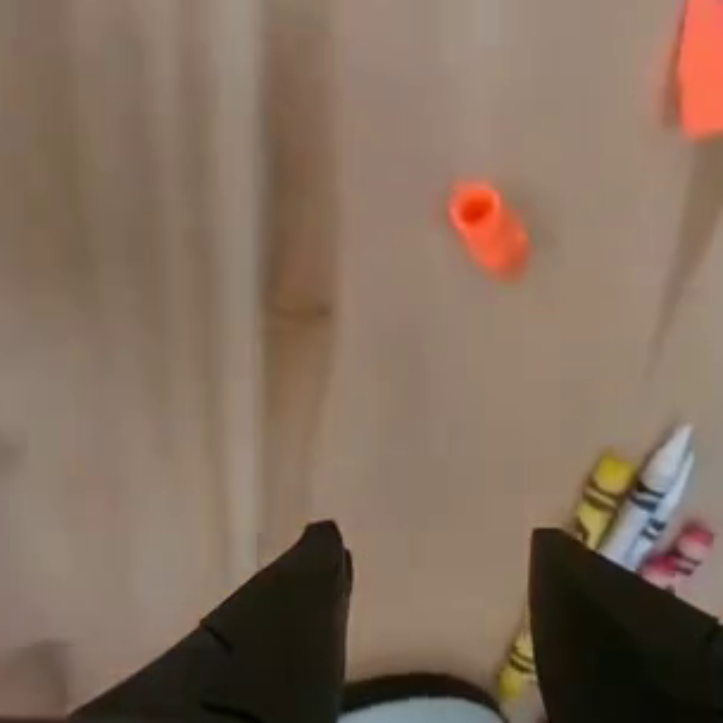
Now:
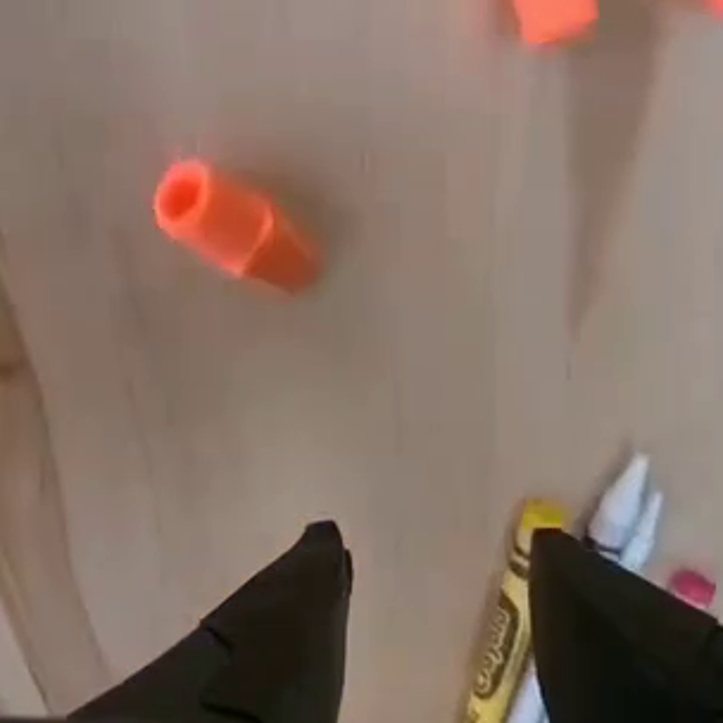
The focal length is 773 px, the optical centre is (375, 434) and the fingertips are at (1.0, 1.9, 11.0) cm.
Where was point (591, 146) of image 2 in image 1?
[698, 206]
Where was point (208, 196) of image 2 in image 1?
[498, 213]
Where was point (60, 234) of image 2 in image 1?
[384, 224]
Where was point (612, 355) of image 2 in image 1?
[682, 350]
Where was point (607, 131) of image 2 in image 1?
[709, 198]
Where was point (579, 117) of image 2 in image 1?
[695, 187]
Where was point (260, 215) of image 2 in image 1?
[518, 228]
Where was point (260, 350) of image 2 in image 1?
[476, 319]
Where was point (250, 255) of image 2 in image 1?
[505, 255]
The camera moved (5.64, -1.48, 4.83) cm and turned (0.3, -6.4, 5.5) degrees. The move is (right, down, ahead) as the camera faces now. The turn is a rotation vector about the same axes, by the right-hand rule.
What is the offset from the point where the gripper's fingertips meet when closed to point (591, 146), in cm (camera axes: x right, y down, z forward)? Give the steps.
In image 1: (698, 206)
Lens distortion: small
Corrected for the turn = (698, 206) rotated by (-0.3, 6.4, -5.5) degrees = (779, 163)
Shift in x = 779 - 591 = 188 px
Pixels from centre = 779 - 375 = 404 px
Depth = (focal length * move right - pixels from centre * move ahead) / shift = (773 * 5.64 - 404 * 4.83) / 188 = (4359.72 - 1951.32) / 188 = 2408.4 / 188 = 12.8 cm
Right of the camera = (x - centre x) * depth / focal length = (591 - 375) * 12.8 / 773 = 3.6 cm
Down from the camera = (y - centre y) * depth / focal length = (146 - 434) * 12.8 / 773 = -4.8 cm
From the fingertips = (right, down, depth) - fingertips = (3.6, -4.8, 12.8) - (1.0, 1.9, 11.0) = (2.6, -6.7, 1.8) cm
Would the fingertips close on that exact spot? no
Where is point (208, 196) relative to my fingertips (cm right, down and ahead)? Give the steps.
In image 1: (498, 213)
Lens distortion: small
Corrected for the turn = (498, 213) rotated by (-0.3, 6.4, -5.5) degrees = (566, 197)
Shift in x = 566 - 208 = 358 px
Pixels from centre = 566 - 375 = 191 px
Depth = (focal length * move right - pixels from centre * move ahead) / shift = (773 * 5.64 - 191 * 4.83) / 358 = (4359.72 - 922.53) / 358 = 3437.19 / 358 = 9.6 cm
Right of the camera = (x - centre x) * depth / focal length = (208 - 375) * 9.6 / 773 = -2.1 cm
Down from the camera = (y - centre y) * depth / focal length = (196 - 434) * 9.6 / 773 = -3.0 cm
From the fingertips = (right, down, depth) - fingertips = (-2.1, -3.0, 9.6) - (1.0, 1.9, 11.0) = (-3.1, -4.9, -1.4) cm
Would the fingertips close on that exact spot? no
